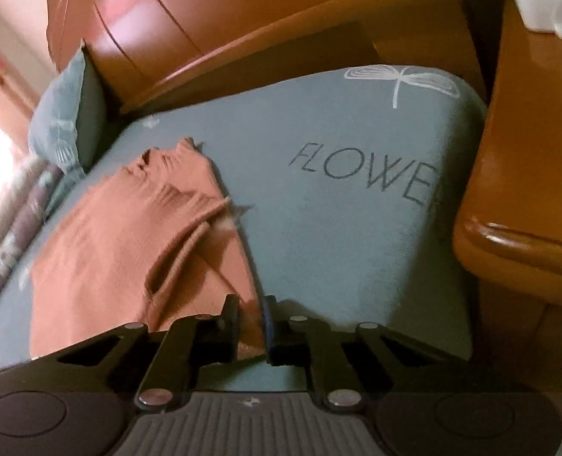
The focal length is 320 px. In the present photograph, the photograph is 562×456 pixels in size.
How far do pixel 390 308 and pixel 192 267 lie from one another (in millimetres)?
103

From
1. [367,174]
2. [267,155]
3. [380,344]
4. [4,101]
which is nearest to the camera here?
[380,344]

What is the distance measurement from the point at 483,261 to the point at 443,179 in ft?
0.190

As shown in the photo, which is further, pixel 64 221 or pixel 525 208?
pixel 64 221

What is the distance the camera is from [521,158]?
10.1 centimetres

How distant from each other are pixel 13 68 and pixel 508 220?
2.810m

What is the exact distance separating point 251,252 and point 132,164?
0.327 m

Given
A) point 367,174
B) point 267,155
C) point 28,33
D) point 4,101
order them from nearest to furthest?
point 367,174, point 267,155, point 28,33, point 4,101

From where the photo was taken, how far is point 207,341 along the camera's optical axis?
87 millimetres

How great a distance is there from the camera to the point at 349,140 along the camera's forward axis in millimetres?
202

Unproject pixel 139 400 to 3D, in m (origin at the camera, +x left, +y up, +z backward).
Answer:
(0.028, -0.035, -0.053)

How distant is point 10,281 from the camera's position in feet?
2.333

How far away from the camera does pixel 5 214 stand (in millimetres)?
776

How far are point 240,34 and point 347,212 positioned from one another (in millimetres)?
277

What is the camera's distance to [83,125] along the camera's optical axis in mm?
739

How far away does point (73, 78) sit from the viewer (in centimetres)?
68.0

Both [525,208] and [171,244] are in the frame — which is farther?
[171,244]

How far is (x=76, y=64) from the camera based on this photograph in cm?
66.7

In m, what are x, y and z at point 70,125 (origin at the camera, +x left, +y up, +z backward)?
(0.580, 0.293, -0.716)

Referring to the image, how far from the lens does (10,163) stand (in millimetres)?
1718

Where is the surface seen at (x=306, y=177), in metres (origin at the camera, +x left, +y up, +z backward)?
(-0.016, 0.032, -0.202)

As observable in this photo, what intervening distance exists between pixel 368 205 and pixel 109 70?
0.802m
